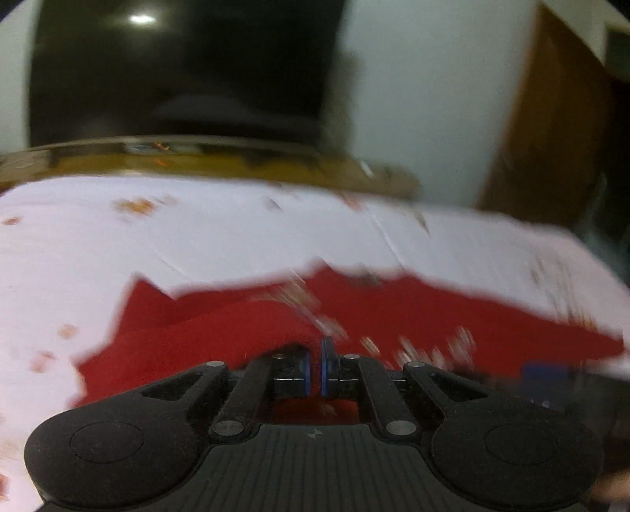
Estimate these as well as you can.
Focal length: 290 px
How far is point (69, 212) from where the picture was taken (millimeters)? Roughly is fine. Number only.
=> 326
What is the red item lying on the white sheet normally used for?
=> It appears to be a garment, which is normally worn as clothing.
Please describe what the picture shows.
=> The picture shows a black gripper in front of a red garment with pale markings, spread on a white patterned sheet, with a large dark screen and a brown door in the background.
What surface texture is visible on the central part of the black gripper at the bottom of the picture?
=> The central part of the gripper has a ribbed texture of parallel lines.
